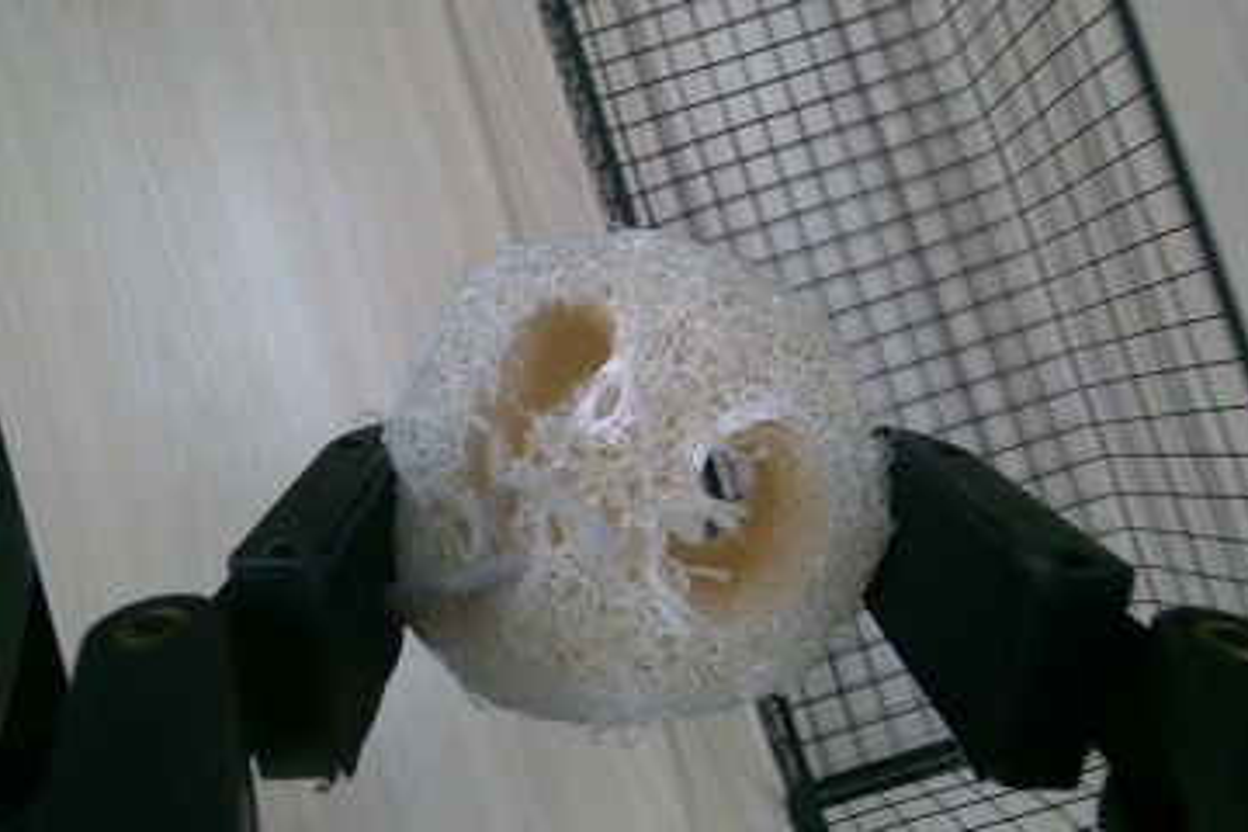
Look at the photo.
Does the pale loofah sponge slice at pixel x=643, y=528 surpass 7 centimeters in width?
[1] Yes [2] No
2
